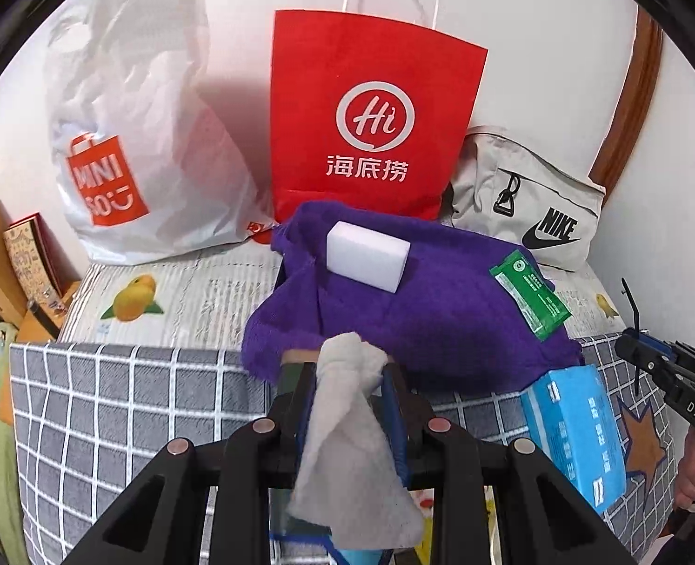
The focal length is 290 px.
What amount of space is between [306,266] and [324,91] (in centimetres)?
18.4

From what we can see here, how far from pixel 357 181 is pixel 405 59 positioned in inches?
6.30

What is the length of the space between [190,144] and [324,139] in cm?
14.5

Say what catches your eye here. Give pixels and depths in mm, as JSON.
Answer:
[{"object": "blue tissue pack", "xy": [575, 433], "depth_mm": 161}, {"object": "red paper bag", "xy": [373, 124], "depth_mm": 278}, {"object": "grey cloth", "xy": [350, 445], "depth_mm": 74}, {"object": "beige Nike bag", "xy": [531, 203], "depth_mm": 344}, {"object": "green packet", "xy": [529, 292], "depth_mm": 318}, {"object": "checked blanket", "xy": [122, 403], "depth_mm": 173}]

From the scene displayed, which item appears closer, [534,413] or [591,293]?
[534,413]

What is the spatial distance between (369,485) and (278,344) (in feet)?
0.475

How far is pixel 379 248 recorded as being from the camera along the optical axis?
10.86 inches

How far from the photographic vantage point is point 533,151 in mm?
321

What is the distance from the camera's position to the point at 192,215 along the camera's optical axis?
0.260 meters

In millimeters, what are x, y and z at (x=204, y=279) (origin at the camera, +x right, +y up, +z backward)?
(-159, 5, -291)

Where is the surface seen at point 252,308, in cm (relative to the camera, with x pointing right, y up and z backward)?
(-9.6, -2.5, -27.6)

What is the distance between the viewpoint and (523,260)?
0.341 meters

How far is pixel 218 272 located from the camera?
0.981ft

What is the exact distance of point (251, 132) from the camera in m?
0.357

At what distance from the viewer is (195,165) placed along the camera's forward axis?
0.735 ft

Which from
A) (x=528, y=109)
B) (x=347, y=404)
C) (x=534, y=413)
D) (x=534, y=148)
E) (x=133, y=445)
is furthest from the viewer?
(x=528, y=109)

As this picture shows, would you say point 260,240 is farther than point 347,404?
Yes

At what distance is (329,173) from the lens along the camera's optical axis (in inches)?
12.72
